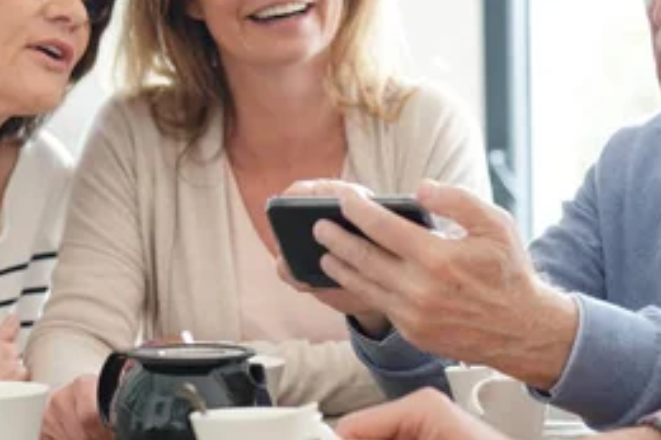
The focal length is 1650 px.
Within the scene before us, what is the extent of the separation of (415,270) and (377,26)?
38.4 inches

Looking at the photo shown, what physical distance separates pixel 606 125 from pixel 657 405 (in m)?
3.03

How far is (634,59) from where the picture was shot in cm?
429

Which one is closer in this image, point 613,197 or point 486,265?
point 486,265

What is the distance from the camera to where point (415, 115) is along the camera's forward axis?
2.18 meters

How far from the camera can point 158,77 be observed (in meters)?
2.30

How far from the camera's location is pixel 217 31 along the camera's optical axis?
2188 millimetres

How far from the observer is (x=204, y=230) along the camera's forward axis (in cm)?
216

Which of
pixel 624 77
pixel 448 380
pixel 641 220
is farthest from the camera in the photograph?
pixel 624 77

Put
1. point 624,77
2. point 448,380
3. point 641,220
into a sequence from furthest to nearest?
point 624,77 → point 641,220 → point 448,380

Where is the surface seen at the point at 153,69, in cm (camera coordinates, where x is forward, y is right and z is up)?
(228, -24, 20)

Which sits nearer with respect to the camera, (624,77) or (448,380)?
(448,380)

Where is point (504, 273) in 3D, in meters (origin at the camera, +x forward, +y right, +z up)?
(1.33, 0.14, -0.04)

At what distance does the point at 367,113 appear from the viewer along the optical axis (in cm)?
220

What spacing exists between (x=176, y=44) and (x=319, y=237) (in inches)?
36.4

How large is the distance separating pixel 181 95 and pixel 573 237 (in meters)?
0.59

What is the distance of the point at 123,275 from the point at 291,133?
301 mm

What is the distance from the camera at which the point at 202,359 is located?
137cm

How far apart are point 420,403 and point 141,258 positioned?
966 millimetres

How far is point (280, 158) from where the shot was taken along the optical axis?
2205 millimetres

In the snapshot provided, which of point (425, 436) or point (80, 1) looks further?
point (80, 1)

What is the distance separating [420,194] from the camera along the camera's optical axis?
131 centimetres

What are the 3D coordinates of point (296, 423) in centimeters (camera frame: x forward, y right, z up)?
(120, -3, -15)
